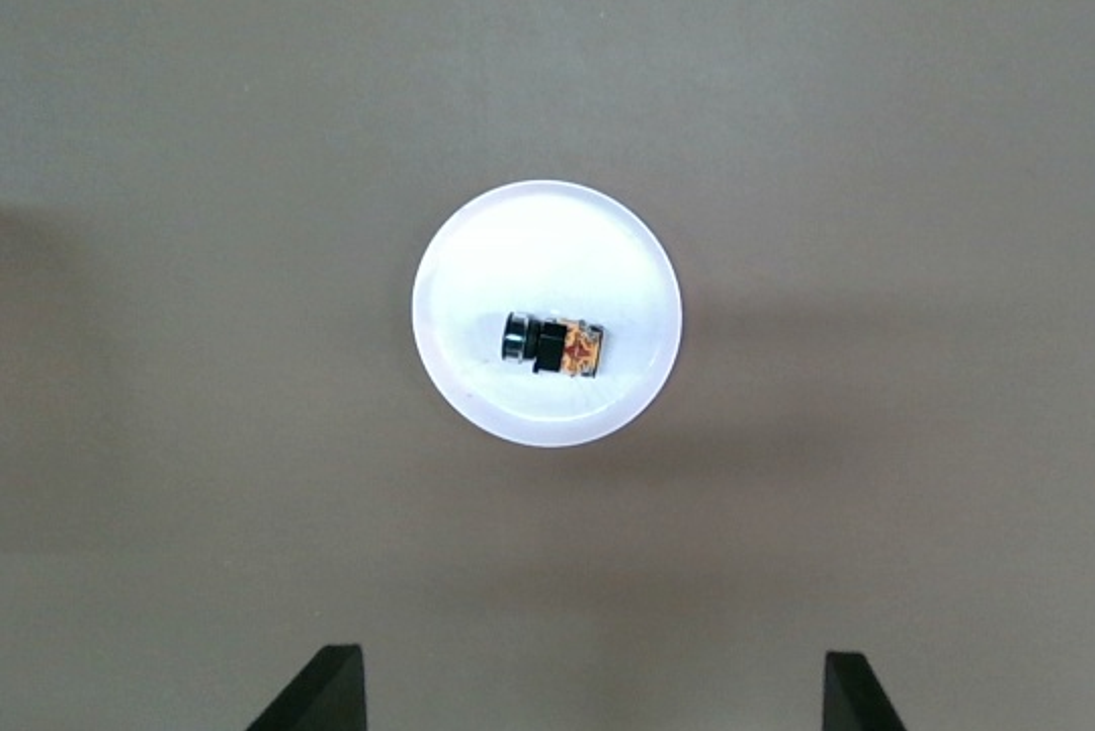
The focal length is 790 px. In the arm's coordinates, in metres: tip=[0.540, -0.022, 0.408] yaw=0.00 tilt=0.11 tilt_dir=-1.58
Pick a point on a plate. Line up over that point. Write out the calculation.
Plate: pixel (551, 250)
Where the gripper would land: (631, 343)
Offset right in the picture ≈ -0.055 m
Offset up in the picture ≈ 0.067 m
Picture right, in the arm's axes = (cos(yaw), sin(yaw)) = (cos(0.00), sin(0.00)) = (1.000, 0.000)
Picture up, in the arm's axes = (-sin(yaw), cos(yaw)) = (0.000, 1.000)
Move = offset right × picture right + offset up × picture up = -0.055 × (1.000, 0.000) + 0.067 × (0.000, 1.000) = (-0.055, 0.067) m
Target = tip + move = (0.540, -0.022) + (-0.055, 0.067) = (0.485, 0.045) m
Distance to move = √((-0.055)² + 0.067²) = 0.087 m
Lined up to begin with (within 0.02 m)? 0.087 ≥ 0.02, so no
